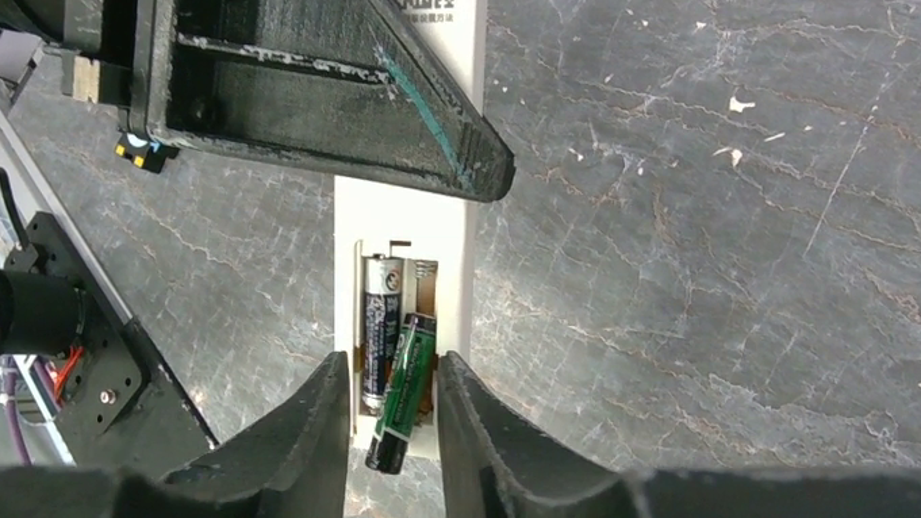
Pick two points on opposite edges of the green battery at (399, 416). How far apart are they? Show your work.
Real size ≈ 4.2 cm
Opposite edges: (384, 472), (427, 316)
Apparent size = sqrt((427 - 384)^2 + (472 - 316)^2) = 162 px
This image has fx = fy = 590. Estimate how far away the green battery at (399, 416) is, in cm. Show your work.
Depth = focal length * real size / apparent size = 590 * 4.2 / 162 = 15.3 cm
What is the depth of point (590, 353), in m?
0.295
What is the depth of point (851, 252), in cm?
25.1
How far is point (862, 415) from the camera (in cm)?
24.4
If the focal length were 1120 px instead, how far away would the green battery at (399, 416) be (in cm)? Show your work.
Depth = focal length * real size / apparent size = 1120 * 4.2 / 162 = 29.0 cm
